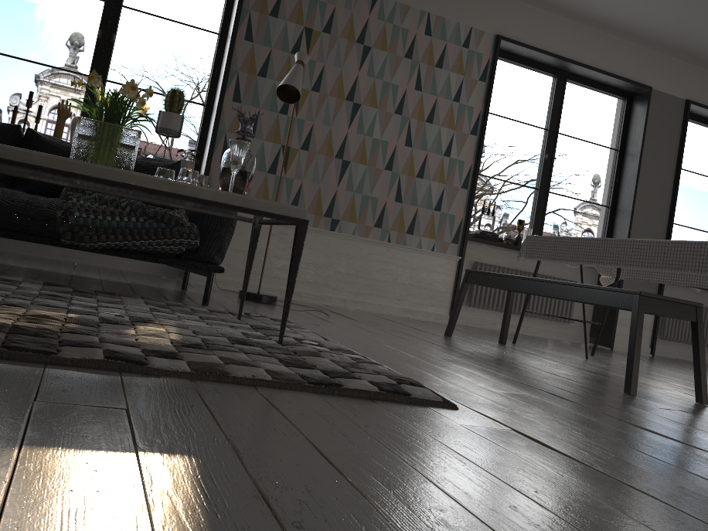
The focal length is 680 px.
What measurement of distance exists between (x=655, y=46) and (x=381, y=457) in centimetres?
657

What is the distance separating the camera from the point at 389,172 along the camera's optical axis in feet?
18.8

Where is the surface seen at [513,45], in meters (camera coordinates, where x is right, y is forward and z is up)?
(1.46, 6.12, 2.00)

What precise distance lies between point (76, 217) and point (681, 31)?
218 inches

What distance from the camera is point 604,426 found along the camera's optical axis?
6.79 ft

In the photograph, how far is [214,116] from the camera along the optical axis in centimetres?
519

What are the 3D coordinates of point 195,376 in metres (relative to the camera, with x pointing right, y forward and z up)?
(-0.38, 1.65, -0.26)

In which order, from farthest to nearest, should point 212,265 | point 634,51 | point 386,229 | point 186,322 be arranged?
point 634,51 → point 386,229 → point 212,265 → point 186,322

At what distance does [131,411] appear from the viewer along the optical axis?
126 centimetres

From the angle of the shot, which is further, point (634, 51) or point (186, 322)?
point (634, 51)

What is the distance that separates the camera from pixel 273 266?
5.42m

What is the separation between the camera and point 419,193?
19.2 ft

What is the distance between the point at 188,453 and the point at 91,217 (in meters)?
2.49

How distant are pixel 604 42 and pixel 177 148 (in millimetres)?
31008

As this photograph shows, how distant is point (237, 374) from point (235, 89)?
3919mm

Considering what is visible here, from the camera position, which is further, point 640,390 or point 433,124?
point 433,124

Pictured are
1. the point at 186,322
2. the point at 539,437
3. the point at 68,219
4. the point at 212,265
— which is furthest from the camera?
the point at 212,265

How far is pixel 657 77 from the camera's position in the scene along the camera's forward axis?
6728 mm

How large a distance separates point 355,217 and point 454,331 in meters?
1.24

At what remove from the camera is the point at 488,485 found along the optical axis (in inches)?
47.4

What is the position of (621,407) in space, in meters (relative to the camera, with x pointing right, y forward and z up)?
(0.98, 2.54, -0.52)

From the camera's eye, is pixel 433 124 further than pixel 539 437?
Yes

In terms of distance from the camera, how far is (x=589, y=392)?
285 centimetres
